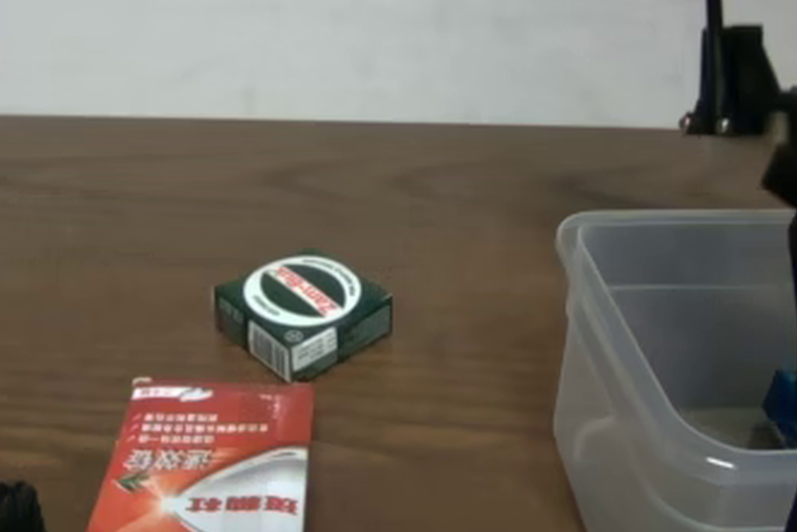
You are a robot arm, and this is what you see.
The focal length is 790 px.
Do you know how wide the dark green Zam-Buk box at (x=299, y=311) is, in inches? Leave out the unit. 3
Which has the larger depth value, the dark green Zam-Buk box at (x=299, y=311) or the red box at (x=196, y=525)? dark green Zam-Buk box
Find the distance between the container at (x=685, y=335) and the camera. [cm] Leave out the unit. 34
